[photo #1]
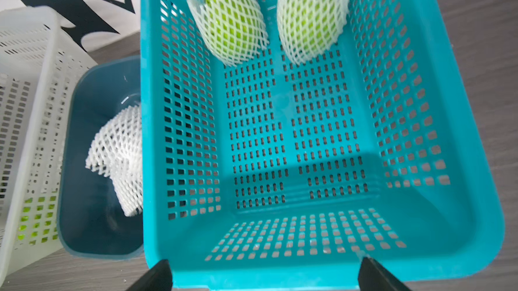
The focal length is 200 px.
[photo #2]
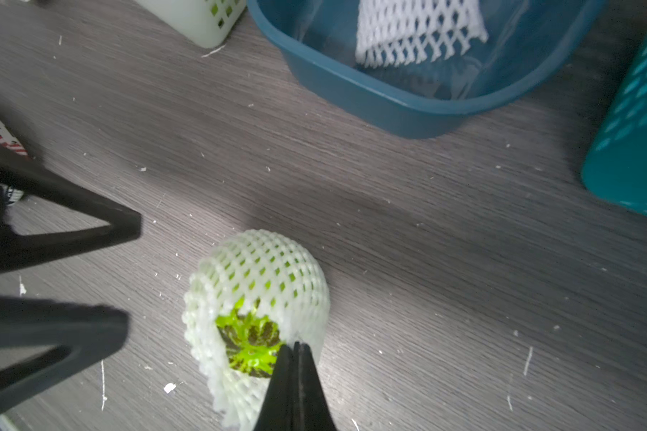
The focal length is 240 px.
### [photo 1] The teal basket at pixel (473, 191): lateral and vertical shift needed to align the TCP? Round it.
5 inches to the right, 1 inch up.

